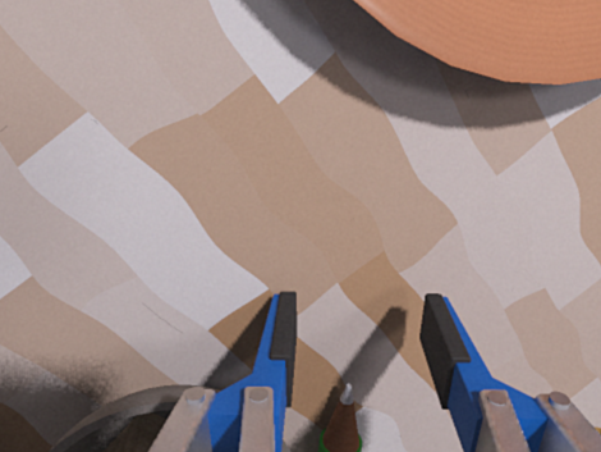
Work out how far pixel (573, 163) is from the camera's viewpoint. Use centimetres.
It's about 15.9 cm away.
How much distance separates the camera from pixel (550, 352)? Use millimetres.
Its depth is about 195 mm.
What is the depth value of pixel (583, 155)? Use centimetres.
15.9 cm, roughly.
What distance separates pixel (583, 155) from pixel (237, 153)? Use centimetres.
The distance is about 12.5 cm.
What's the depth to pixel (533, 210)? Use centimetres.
Estimated at 16.4 cm.
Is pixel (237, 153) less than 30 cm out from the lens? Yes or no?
Yes
